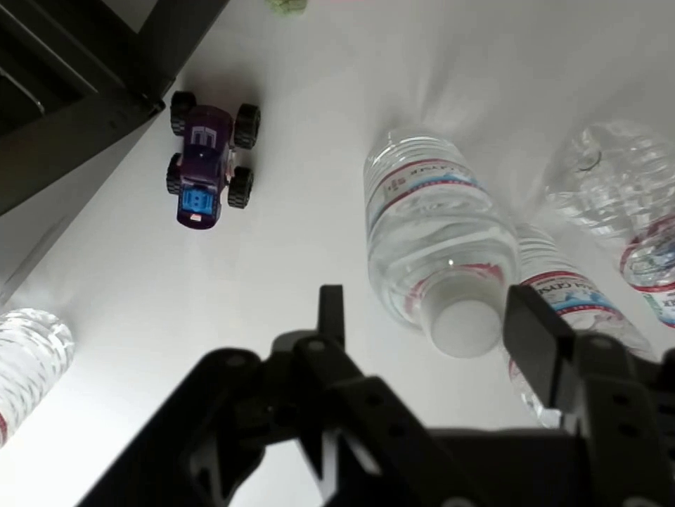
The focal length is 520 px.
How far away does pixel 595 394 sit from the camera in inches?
3.81

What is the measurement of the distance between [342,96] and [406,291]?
7.53 inches

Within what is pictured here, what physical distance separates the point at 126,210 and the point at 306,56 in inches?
6.95

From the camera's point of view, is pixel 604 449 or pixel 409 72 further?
pixel 409 72

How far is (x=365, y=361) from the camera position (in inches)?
17.31

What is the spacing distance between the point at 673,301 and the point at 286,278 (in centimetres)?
26.2

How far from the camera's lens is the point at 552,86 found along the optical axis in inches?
13.37

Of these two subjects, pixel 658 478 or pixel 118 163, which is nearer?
pixel 658 478

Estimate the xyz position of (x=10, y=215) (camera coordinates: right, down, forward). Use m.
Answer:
(-0.134, -0.015, 0.210)

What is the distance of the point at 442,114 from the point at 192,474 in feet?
1.018

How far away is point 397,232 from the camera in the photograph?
0.215 meters

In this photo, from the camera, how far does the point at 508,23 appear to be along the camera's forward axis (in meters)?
0.325

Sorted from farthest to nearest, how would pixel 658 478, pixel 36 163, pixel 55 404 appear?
pixel 55 404
pixel 36 163
pixel 658 478

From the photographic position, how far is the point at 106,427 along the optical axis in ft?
1.591

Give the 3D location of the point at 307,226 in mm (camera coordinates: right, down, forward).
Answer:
(-23, -20, 388)

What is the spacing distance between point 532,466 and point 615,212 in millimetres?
263

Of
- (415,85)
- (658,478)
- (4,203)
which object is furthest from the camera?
(415,85)

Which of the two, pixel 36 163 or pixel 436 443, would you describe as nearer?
pixel 436 443

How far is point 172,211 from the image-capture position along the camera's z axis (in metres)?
0.387

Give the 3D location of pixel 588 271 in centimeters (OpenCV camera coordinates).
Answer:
(18.9, 1.4, 39.1)

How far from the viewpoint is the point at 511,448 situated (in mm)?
92

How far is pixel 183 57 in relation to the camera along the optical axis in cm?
29.8

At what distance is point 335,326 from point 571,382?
0.060 m
